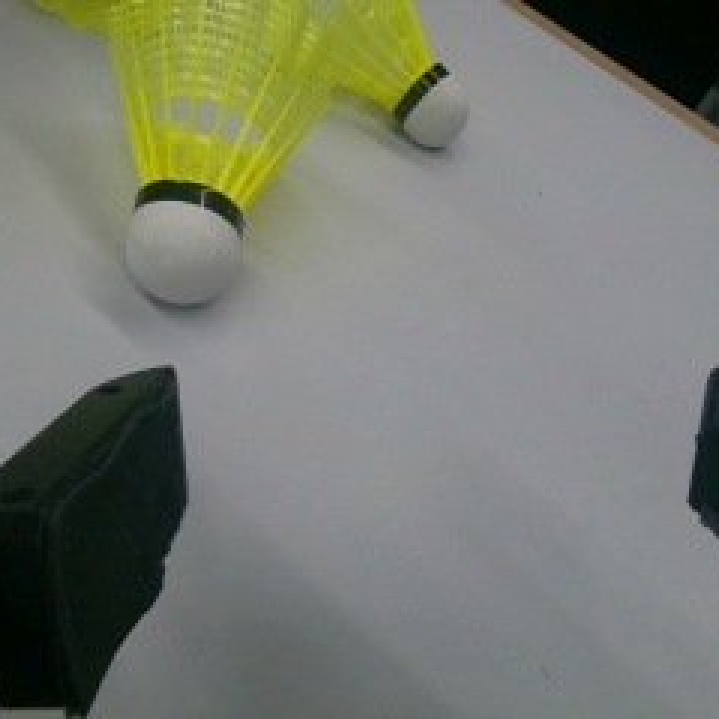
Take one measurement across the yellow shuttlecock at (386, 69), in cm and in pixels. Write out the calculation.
Real span ~ 3.1 cm
Edges: (354, 88), (426, 46)
Apparent span = sqrt((426 - 354)**2 + (88 - 46)**2) = 83 px
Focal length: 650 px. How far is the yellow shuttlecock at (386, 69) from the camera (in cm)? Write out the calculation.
Distance = focal length * real span / apparent span = 650 * 3.1 / 83 = 24.3 cm
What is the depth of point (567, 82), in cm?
36.0
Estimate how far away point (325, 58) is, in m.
0.178
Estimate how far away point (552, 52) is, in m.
0.386
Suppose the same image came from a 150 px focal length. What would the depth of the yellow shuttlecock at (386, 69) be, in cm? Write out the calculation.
Distance = focal length * real span / apparent span = 150 * 3.1 / 83 = 5.6 cm
